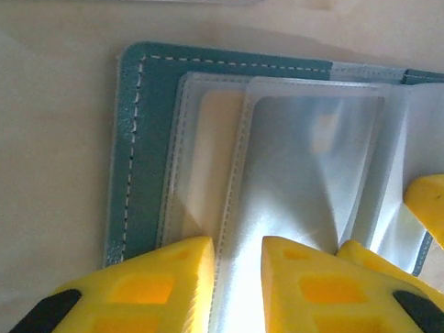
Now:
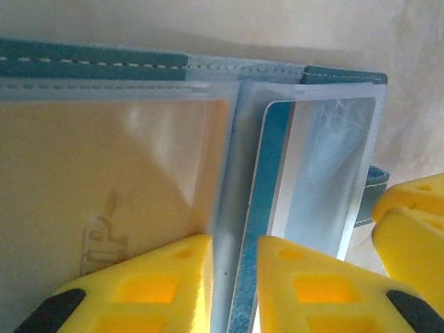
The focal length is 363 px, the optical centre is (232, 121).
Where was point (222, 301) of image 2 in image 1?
hidden
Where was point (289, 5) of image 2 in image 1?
[369, 28]
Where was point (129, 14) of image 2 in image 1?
[246, 45]
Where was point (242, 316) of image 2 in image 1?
hidden
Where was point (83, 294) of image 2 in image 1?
on the gripper
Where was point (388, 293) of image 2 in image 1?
on the gripper
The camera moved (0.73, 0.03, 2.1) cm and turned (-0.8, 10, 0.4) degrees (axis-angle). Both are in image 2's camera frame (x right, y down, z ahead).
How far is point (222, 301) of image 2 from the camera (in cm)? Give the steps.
Same point in image 1: hidden, so can't triangulate
Estimated depth: about 10.3 cm
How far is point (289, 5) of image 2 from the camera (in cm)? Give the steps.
Same point in image 1: (369, 28)
Lens distortion: small
Corrected for the turn = (369, 28) rotated by (0.8, -10, -0.4) degrees = (300, 26)
Shift in y = 26 - 5 = 21 px
Pixels from centre = 26 - 121 = -95 px
Depth = (focal length * move down - pixels from centre * move ahead) / shift = (363 * 0.03 - (-95) * 2.1) / 21 = (10.89 - (-199.5)) / 21 = 210.39 / 21 = 10.0 cm
